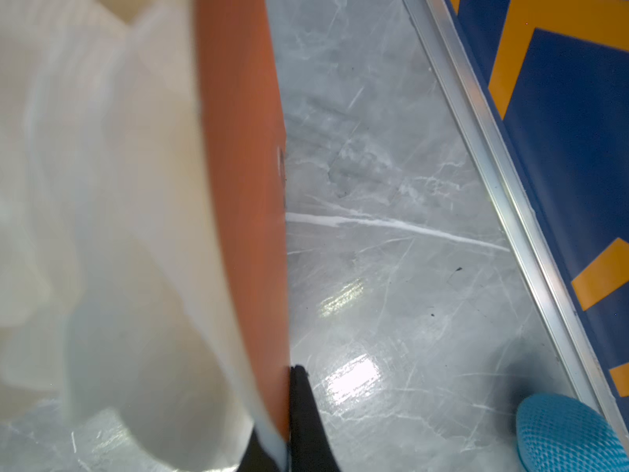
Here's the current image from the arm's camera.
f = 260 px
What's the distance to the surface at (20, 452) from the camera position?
137 mm or so.
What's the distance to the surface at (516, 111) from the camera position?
207 mm or so.
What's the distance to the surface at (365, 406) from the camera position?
170 mm or so.
